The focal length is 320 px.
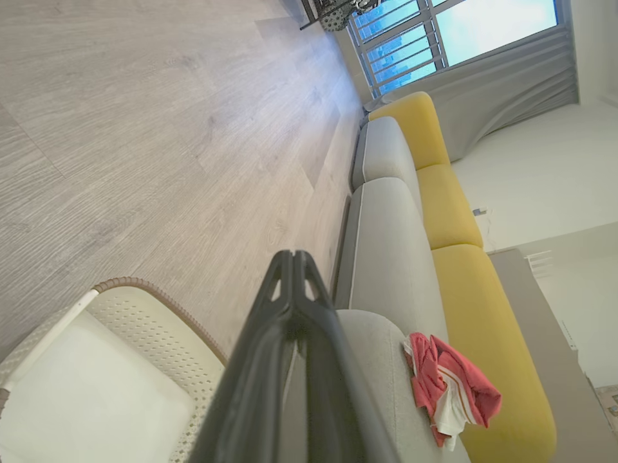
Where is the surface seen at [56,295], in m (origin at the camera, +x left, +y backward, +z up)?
(0.360, -0.430, -0.091)

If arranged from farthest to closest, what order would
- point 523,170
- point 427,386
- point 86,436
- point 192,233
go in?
point 523,170 > point 192,233 > point 427,386 > point 86,436

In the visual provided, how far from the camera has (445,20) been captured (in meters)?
3.178

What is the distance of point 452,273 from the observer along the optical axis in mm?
1818

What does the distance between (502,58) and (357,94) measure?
147.9cm

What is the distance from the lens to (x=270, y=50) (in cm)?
143.6

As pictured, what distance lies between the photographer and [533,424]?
1130mm

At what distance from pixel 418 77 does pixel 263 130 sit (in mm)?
3062

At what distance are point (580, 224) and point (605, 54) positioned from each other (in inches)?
86.45

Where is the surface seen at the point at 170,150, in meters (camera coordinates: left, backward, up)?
(0.318, -0.703, 0.188)

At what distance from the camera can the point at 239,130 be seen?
997mm

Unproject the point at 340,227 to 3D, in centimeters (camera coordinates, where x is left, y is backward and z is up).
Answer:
(-15.7, -162.6, 2.1)

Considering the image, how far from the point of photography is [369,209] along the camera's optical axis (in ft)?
5.300

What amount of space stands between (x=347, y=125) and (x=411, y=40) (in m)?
1.701

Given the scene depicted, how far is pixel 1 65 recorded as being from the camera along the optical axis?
0.430m

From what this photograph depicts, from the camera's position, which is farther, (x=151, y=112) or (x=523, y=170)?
(x=523, y=170)

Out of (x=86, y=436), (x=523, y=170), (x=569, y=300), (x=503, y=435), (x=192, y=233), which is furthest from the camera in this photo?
(x=523, y=170)

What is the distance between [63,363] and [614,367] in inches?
91.31

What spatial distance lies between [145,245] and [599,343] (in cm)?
232.0

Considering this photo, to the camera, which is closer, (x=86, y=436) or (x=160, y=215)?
(x=86, y=436)

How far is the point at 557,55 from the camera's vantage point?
9.851 feet

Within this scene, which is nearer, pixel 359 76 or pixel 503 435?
pixel 503 435

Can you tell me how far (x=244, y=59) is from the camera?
1171mm
